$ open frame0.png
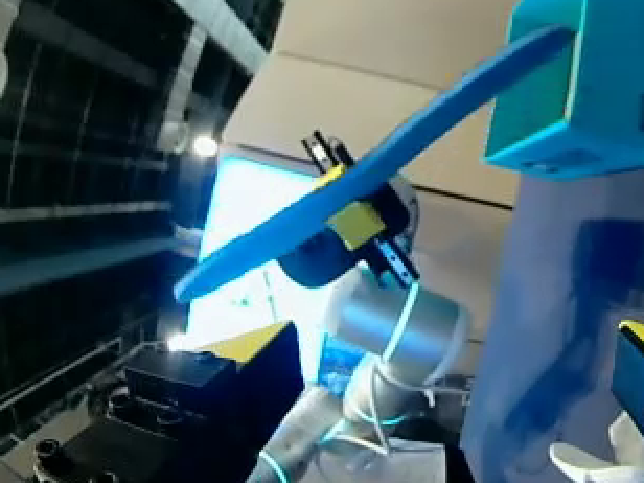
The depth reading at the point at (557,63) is 2 feet.
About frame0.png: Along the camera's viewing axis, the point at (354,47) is 7 feet out.
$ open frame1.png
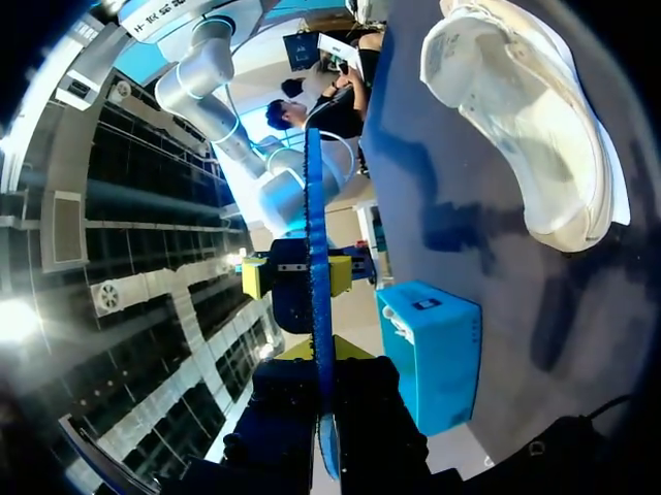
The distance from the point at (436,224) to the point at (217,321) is 20 feet.
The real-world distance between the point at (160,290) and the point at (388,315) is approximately 16 feet.
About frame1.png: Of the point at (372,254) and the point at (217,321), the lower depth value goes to the point at (372,254).
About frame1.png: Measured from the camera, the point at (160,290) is 12 feet away.
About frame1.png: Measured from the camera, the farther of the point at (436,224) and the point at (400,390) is the point at (400,390).
